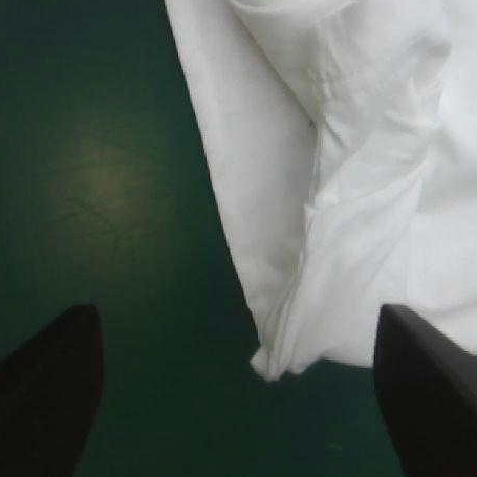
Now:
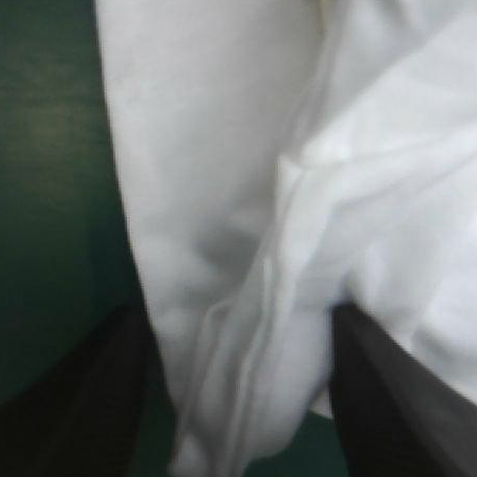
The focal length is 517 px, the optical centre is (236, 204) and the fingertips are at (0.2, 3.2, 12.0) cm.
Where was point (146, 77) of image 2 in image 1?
[232, 175]
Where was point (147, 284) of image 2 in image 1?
[244, 284]
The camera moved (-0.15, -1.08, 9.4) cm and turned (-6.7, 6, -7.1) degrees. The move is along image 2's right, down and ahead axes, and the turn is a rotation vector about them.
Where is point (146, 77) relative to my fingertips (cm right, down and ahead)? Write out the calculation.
In image 1: (232, 175)
Lens distortion: small
Without the rotation = (232, 175) rotated by (6.7, -6, 7.1) degrees = (185, 110)
Disparity in x = 185 − 146 = 39 px
Pixels from centre = 185 − 236 = -51 px
Depth = (focal length × move right − pixels from centre × move ahead) / disparity = (517 × (-0.15) − (-51) × 9.4) / 39 = (-77.55 − (-479.4)) / 39 = 401.85 / 39 = 10.3 cm
Right of the camera = (x − centre x) × depth / focal length = (146 − 236) × 10.3 / 517 = -1.8 cm
Down from the camera = (y − centre y) × depth / focal length = (77 − 204) × 10.3 / 517 = -2.5 cm
Offset = (right, down, depth) − fingertips = (-1.8, -2.5, 10.3) − (0.2, 3.2, 12.0) = (-2.0, -5.7, -1.7) cm
Would the fingertips close on that exact spot? no
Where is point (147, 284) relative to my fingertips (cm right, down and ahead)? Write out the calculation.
In image 1: (244, 284)
Lens distortion: small
Without the rotation = (244, 284) rotated by (6.7, -6, 7.1) degrees = (184, 220)
Disparity in y = 220 − 284 = -64 px
Pixels from centre = 220 − 204 = 16 px
Depth = (focal length × move down − pixels from centre × move ahead) / disparity = (517 × (-1.08) − 16 × 9.4) / (-64) = (-558.36 − 150.4) / (-64) = -708.76 / (-64) = 11.1 cm
Right of the camera = (x − centre x) × depth / focal length = (147 − 236) × 11.1 / 517 = -1.9 cm
Down from the camera = (y − centre y) × depth / focal length = (284 − 204) × 11.1 / 517 = 1.7 cm
Offset = (right, down, depth) − fingertips = (-1.9, 1.7, 11.1) − (0.2, 3.2, 12.0) = (-2.1, -1.5, -0.9) cm
Would the fingertips close on that exact spot? maybe
